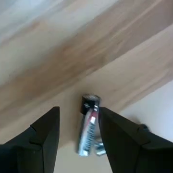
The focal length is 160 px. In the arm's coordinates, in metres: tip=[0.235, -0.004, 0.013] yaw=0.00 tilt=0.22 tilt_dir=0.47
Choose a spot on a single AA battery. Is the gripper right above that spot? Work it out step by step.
Single AA battery: at (87, 125)
Going straight down, the gripper lands at: (72, 106)
Gap right in the image ~ 0.011 m
Gap up in the image ~ -0.014 m
Image right, in the arm's axes = (cos(yaw), sin(yaw)) = (cos(0.00), sin(0.00)) = (1.000, 0.000)
Image up, in the arm's axes = (-sin(yaw), cos(yaw)) = (0.000, 1.000)
Move = gap right * image right + gap up * image up = 0.011 * (1.000, 0.000) + (-0.014) * (0.000, 1.000) = (0.011, -0.014) m
Target = tip + move = (0.235, -0.004) + (0.011, -0.014) = (0.246, -0.018) m
Distance to move = sqrt(0.011**2 + (-0.014)**2) = 0.018 m
Lined up (within 0.02 m)? 0.018 < 0.02, so yes
